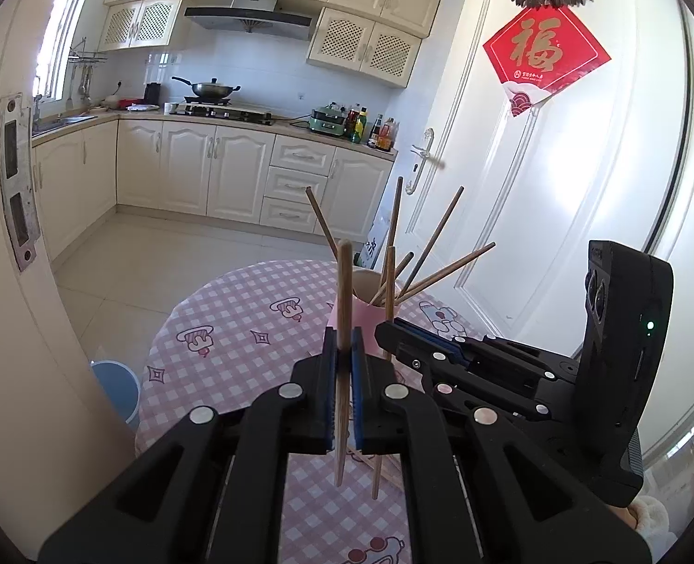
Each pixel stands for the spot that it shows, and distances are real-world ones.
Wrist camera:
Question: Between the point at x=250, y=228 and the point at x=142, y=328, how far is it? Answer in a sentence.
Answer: In the real scene, the point at x=142, y=328 and the point at x=250, y=228 are separated by 1.12 metres, point to point.

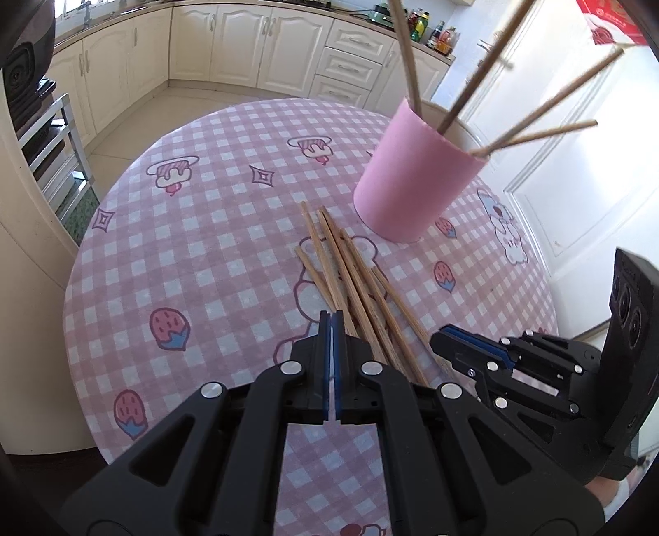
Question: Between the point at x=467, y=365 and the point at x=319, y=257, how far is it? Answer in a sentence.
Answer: In the real scene, the point at x=319, y=257 and the point at x=467, y=365 are separated by 0.13 metres, point to point.

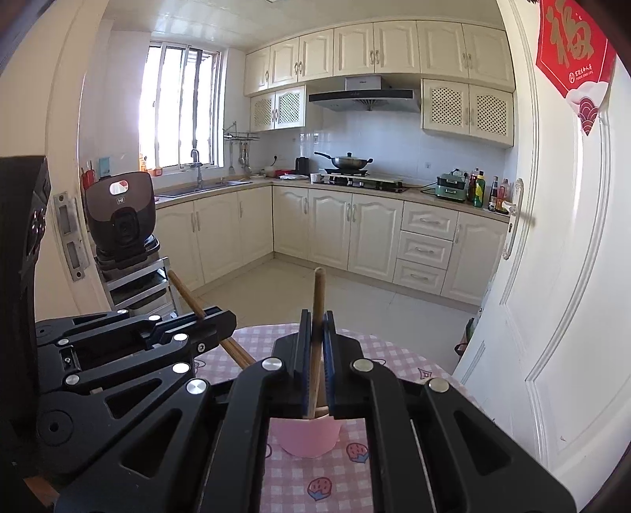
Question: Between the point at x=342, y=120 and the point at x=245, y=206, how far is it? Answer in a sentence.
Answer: In the real scene, the point at x=245, y=206 and the point at x=342, y=120 are separated by 1.27 metres, point to point.

